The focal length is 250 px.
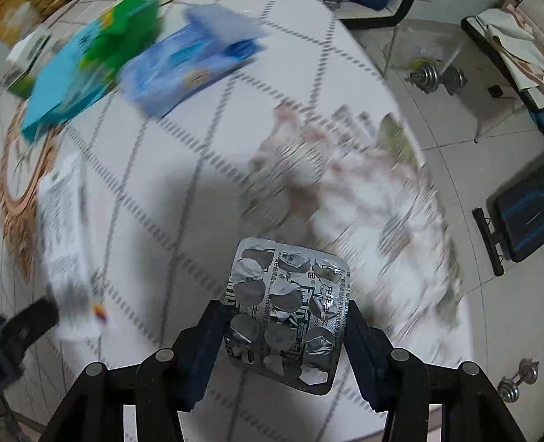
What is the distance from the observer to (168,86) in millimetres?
137

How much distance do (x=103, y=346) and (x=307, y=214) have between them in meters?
0.172

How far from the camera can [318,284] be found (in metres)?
0.112

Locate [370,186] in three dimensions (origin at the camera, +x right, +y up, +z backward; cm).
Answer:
(5.4, 2.0, -13.1)

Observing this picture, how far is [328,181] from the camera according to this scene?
0.134 meters

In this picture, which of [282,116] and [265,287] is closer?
[265,287]

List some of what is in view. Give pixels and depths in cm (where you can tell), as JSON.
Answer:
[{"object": "round white table", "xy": [184, 209], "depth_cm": 14.2}, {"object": "weight bench", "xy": [537, 209]}, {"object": "used silver blister pack", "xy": [287, 310], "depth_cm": 10.8}]

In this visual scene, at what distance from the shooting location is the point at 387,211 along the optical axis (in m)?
0.128

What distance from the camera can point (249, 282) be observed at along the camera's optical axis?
11.7 cm

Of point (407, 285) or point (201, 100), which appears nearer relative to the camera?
point (407, 285)

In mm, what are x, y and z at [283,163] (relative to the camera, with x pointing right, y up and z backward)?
(6, 32, -139)

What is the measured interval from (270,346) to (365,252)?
0.224 feet

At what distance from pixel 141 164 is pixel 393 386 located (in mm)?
179

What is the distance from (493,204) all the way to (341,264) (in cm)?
112.1

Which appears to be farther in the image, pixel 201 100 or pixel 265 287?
pixel 201 100

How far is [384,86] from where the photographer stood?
0.463 ft

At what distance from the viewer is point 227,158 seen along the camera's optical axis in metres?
0.143

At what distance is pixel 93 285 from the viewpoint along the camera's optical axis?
145 mm
